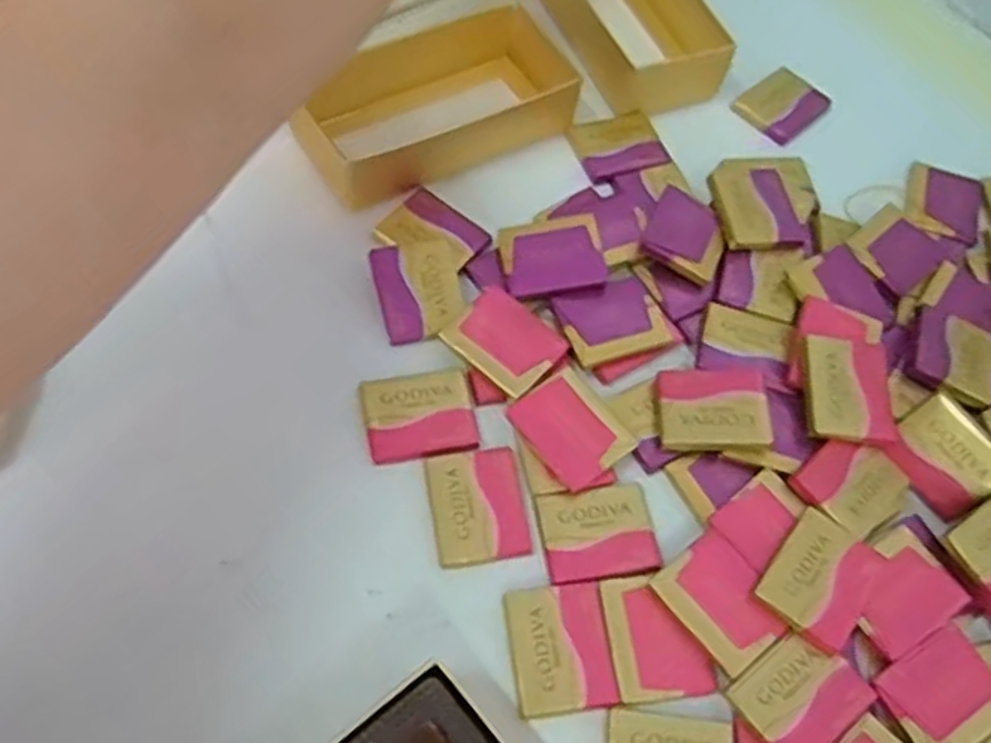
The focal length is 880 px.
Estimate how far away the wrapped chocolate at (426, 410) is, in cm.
31.9
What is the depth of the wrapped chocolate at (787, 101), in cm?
42.2
